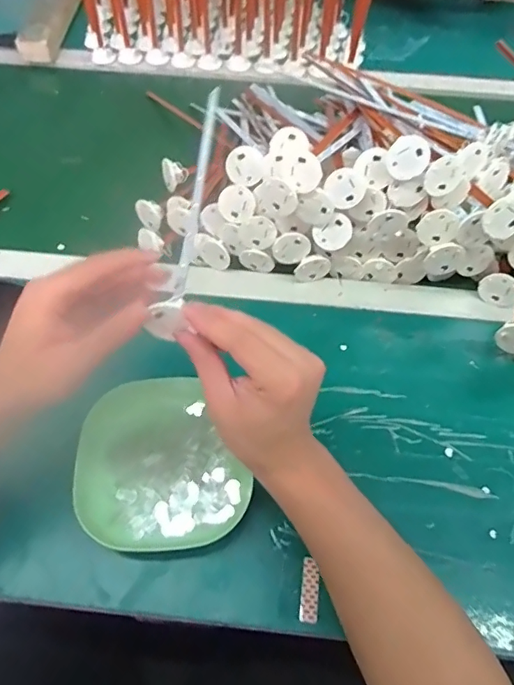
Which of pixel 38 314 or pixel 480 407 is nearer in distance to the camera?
pixel 38 314

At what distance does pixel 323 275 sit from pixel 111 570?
1.136 feet

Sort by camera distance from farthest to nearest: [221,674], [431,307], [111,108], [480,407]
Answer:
1. [111,108]
2. [221,674]
3. [431,307]
4. [480,407]

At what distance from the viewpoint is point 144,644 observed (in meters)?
0.654

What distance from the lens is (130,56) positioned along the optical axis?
78.5 centimetres

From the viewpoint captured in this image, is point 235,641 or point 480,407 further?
point 235,641

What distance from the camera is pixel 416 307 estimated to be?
21.14 inches

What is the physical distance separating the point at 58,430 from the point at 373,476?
27.2 centimetres

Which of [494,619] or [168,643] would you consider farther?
[168,643]

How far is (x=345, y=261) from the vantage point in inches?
21.30

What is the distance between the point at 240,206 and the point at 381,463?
288 millimetres

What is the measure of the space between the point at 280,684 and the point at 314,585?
28.0 cm

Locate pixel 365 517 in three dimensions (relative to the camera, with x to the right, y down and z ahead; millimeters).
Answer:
(76, 121, 352)

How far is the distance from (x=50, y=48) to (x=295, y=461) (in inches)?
29.88

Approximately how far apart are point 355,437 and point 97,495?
228 millimetres

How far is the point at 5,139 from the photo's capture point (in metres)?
0.679

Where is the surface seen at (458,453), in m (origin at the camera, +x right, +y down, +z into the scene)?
(0.179, 0.098, 0.450)

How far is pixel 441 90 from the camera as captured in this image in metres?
0.744

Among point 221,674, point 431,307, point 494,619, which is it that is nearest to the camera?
point 494,619

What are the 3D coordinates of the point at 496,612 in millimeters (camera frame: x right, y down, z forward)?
(178, 201, 380)

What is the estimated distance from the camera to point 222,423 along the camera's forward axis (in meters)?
0.326

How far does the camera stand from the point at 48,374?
1.038 feet

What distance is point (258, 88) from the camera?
74.6cm
